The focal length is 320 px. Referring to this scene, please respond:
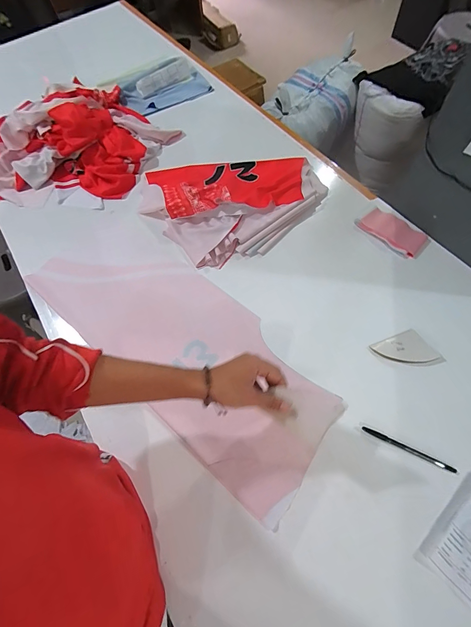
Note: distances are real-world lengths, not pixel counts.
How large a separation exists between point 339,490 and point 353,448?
6.8cm

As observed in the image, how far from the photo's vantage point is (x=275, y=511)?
19.19 inches

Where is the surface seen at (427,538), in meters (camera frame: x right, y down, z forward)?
(0.278, 0.327, 0.458)

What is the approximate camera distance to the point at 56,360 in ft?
1.216

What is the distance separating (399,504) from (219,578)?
0.946ft

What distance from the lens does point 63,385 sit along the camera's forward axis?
0.374m

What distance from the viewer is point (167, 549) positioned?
0.478 meters

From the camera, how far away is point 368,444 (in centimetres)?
52.1

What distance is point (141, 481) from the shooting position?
52.6cm

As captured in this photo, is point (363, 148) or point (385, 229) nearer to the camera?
point (385, 229)

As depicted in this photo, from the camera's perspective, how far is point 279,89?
1.100m

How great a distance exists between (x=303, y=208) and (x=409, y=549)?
649 mm

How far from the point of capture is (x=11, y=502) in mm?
249

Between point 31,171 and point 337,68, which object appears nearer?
point 31,171

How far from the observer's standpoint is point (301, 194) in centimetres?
73.8

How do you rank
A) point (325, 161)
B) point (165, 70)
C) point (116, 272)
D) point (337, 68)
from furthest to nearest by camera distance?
point (337, 68)
point (165, 70)
point (325, 161)
point (116, 272)

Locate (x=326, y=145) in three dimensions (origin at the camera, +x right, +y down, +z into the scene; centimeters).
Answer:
(35.6, -65.8, 123.4)

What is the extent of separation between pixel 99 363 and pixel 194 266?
13.73 inches

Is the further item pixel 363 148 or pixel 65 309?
pixel 363 148

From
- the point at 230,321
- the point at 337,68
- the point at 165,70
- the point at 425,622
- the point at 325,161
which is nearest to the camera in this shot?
the point at 425,622

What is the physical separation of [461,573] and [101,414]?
58.7 centimetres

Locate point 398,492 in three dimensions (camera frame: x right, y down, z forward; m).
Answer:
(0.251, 0.277, 0.487)

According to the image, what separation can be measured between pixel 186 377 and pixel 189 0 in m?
2.778
